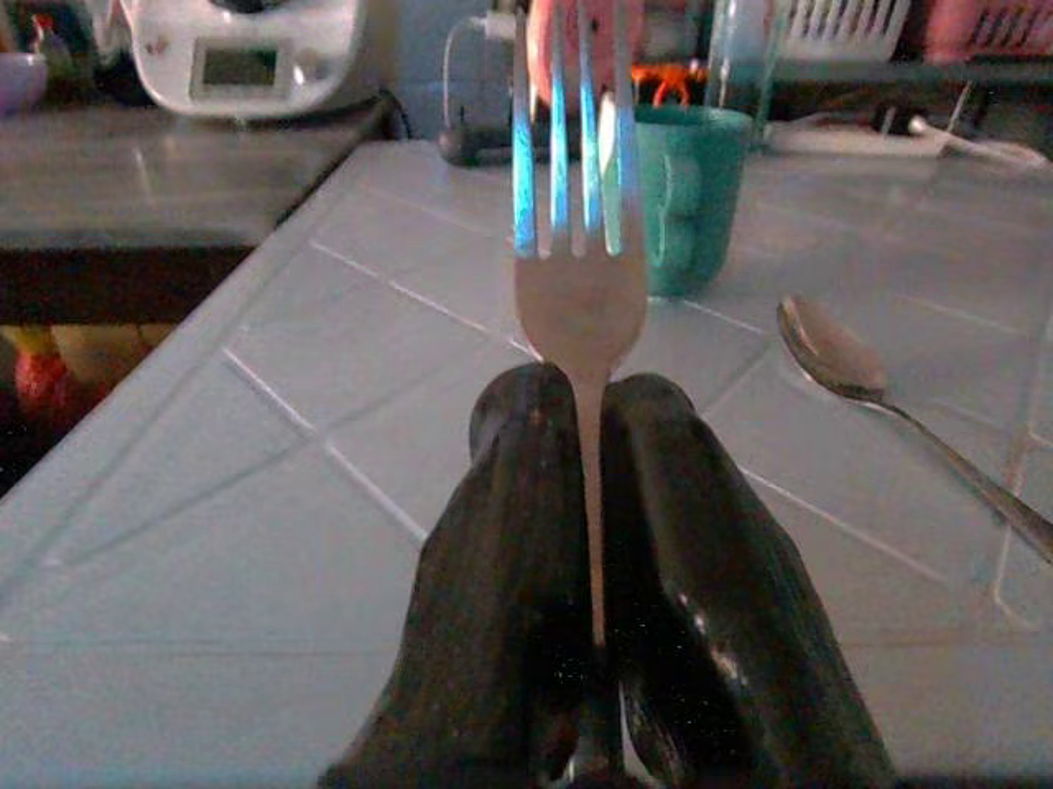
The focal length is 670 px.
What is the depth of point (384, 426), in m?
0.268
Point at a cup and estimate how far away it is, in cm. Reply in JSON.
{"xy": [693, 147], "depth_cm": 29.8}
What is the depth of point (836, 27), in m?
0.726
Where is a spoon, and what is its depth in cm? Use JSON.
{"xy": [828, 352], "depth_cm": 29.0}
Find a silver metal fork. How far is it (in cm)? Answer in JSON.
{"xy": [579, 303], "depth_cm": 11.0}
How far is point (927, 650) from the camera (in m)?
0.174
